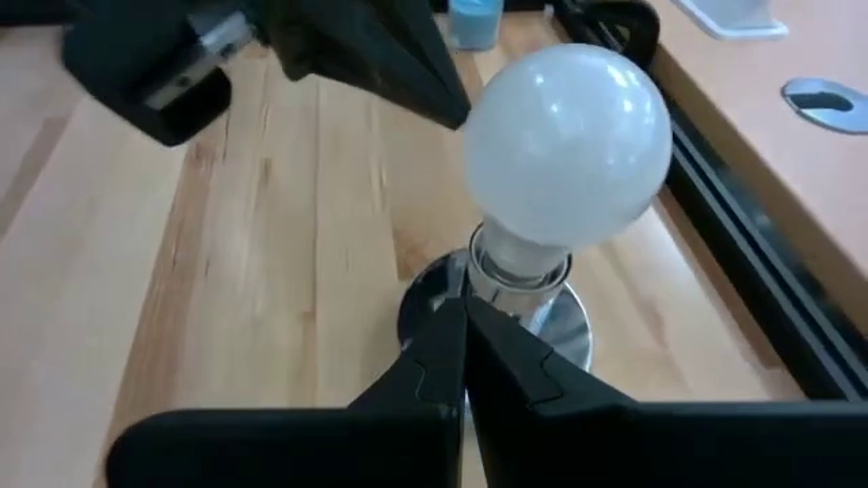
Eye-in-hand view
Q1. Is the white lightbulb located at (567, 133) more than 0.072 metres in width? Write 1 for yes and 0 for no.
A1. 0

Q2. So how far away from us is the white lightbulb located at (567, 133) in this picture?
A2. Roughly 10.6 centimetres.

